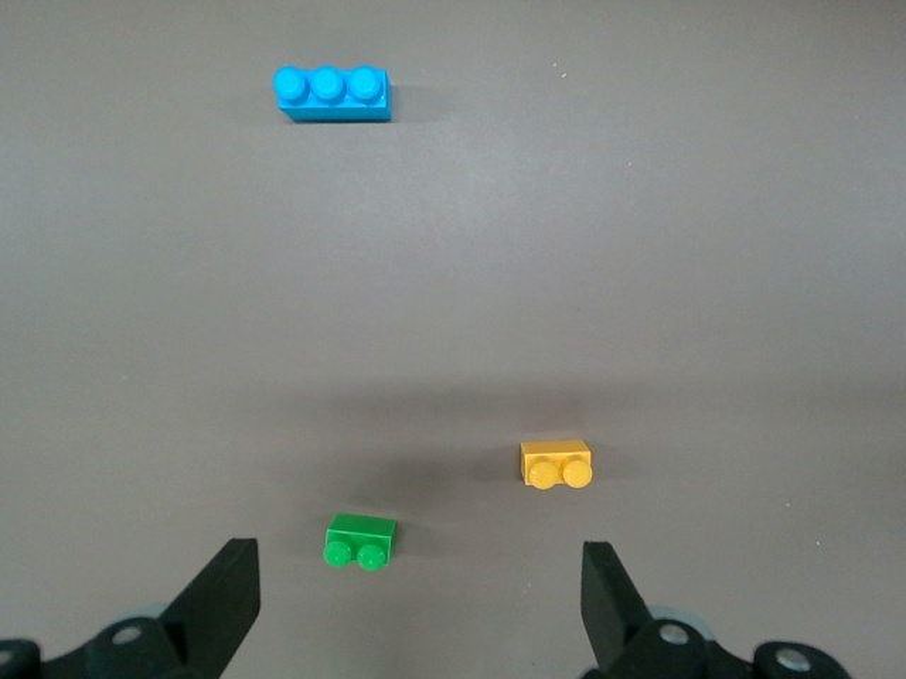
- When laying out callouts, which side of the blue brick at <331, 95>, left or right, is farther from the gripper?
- left
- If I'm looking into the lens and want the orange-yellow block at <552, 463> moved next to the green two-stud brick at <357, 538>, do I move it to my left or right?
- right
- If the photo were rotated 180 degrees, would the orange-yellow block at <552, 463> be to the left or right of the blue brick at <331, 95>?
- left
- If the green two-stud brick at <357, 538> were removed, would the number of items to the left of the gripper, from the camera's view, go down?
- yes
